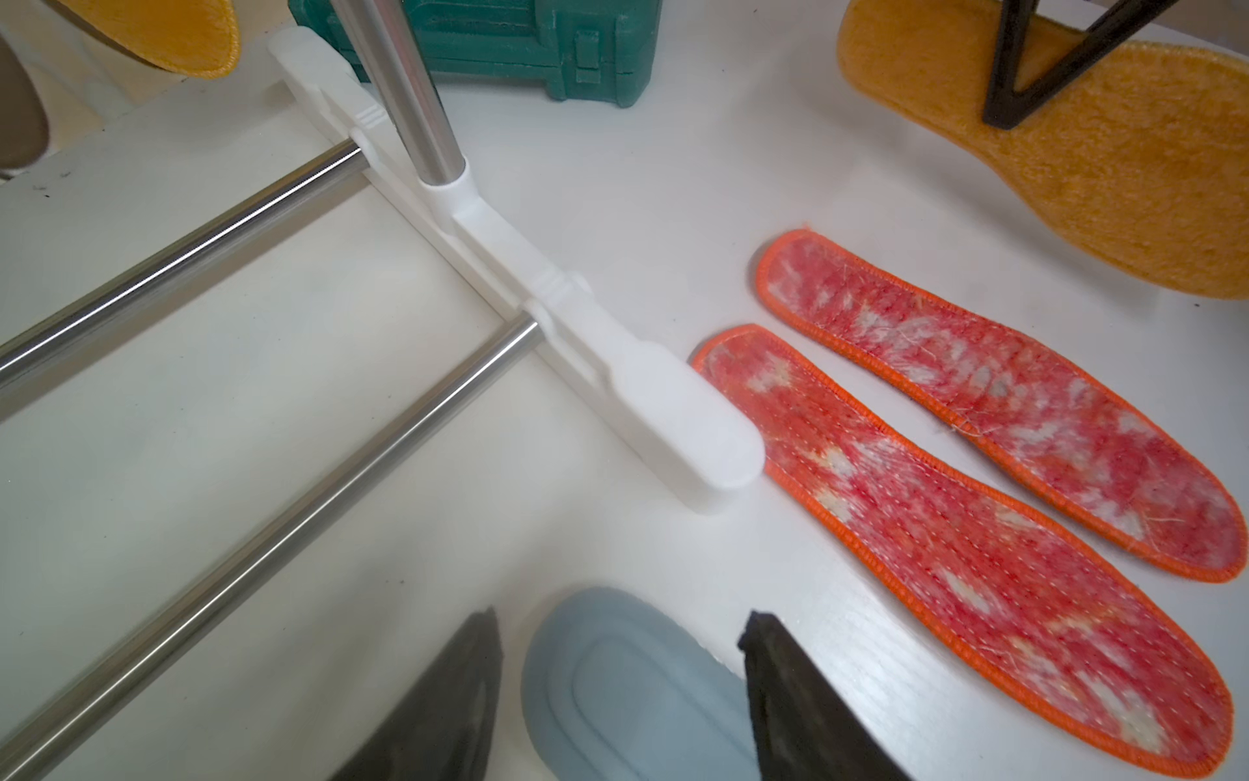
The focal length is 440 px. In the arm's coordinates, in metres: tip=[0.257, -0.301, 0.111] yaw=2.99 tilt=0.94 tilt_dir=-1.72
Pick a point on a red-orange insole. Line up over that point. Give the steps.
Red-orange insole: pixel (1047, 421)
Going straight down, the gripper lands at: (626, 630)
Error right in the picture ~ 0.207 m
Error up in the picture ~ 0.084 m
Picture right, in the arm's axes = (cos(yaw), sin(yaw)) = (cos(2.99), sin(2.99)) = (-0.989, 0.151)
Picture up, in the arm's axes = (-sin(yaw), cos(yaw)) = (-0.151, -0.989)
Move = error right * picture right + error up * picture up = 0.207 * (-0.989, 0.151) + 0.084 * (-0.151, -0.989) = (-0.217, -0.052) m
Goal = tip + move = (0.257, -0.301) + (-0.217, -0.052) = (0.040, -0.353) m
Length of the move = sqrt((-0.217)**2 + (-0.052)**2) = 0.223 m
Lined up already (within 0.02 m)? 0.223 >= 0.02, so no
